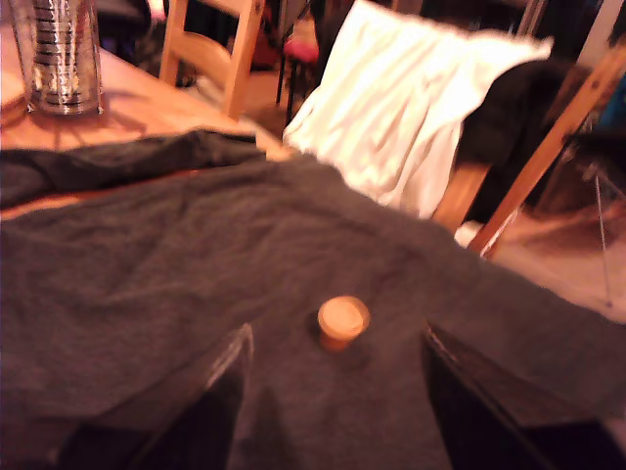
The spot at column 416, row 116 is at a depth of 23.4in.
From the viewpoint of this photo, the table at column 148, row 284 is 13.2in away.
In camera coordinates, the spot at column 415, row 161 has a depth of 23.7in.
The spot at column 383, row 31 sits 26.1in from the camera.
